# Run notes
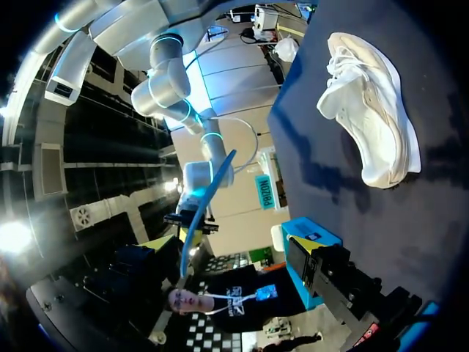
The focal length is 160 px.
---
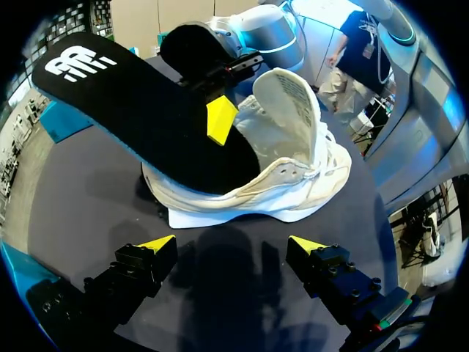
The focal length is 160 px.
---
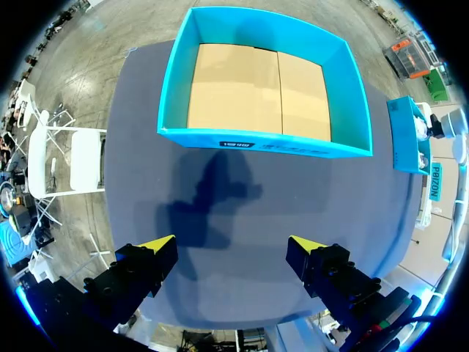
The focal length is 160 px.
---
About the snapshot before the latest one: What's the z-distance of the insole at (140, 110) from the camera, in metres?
roughly 0.07 m
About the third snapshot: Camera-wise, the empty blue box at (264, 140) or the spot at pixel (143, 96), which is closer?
the empty blue box at (264, 140)
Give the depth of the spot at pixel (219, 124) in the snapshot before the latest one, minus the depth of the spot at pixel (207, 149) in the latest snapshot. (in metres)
-0.20 m
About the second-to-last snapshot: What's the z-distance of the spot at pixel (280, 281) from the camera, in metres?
roughly 0.16 m
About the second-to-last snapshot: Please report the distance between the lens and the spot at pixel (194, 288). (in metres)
roughly 0.15 m
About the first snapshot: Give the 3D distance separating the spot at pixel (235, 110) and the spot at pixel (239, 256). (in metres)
roughly 6.51 m
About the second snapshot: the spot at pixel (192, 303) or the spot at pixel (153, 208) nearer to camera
the spot at pixel (192, 303)
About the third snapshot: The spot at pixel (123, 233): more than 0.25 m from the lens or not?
yes
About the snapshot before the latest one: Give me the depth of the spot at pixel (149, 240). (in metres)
roughly 0.17 m
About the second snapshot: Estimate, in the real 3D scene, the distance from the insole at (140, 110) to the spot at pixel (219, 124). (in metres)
roughly 0.07 m
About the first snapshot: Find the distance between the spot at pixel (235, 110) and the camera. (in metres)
roughly 2.09 m
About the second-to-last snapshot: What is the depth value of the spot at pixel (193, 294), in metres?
roughly 0.14 m
